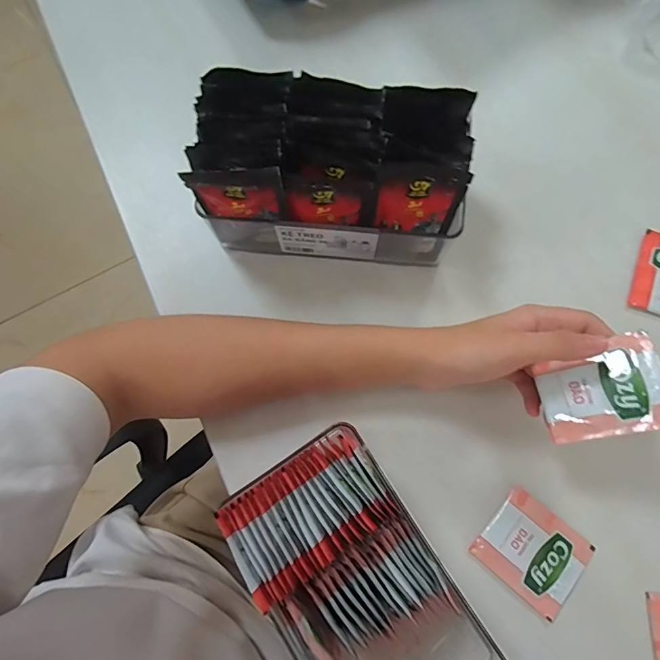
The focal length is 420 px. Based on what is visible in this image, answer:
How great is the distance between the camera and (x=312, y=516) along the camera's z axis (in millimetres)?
269

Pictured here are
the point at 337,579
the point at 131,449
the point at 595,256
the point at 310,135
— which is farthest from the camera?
the point at 131,449

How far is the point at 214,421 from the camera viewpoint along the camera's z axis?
34.3 cm

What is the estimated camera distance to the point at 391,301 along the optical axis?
38.1 cm

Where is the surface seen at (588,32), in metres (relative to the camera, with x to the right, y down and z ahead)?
(0.268, -0.308, 0.433)

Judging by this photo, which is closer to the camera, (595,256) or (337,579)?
(337,579)

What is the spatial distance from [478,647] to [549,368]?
0.21 meters

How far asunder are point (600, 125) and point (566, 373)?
277 millimetres

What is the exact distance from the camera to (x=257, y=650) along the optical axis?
37.5cm

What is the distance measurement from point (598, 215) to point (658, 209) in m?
0.05

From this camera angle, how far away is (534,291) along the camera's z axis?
37.7 centimetres

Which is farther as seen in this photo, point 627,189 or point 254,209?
point 627,189

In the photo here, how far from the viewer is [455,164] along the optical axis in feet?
0.98

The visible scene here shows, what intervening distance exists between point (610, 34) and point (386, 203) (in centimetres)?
33.7

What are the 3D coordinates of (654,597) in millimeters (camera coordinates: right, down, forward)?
(248, 204, 319)

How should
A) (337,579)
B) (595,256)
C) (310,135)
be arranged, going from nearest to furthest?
(337,579) < (310,135) < (595,256)

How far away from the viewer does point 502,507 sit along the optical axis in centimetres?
33.2

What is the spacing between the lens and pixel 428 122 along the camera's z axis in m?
0.30

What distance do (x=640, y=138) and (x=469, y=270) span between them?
224 millimetres

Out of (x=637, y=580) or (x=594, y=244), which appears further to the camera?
(x=594, y=244)

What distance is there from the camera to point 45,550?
0.25 meters

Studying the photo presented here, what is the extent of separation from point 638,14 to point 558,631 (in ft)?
1.90

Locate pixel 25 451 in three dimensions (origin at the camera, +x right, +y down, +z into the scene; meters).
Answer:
(-0.174, 0.069, 0.239)
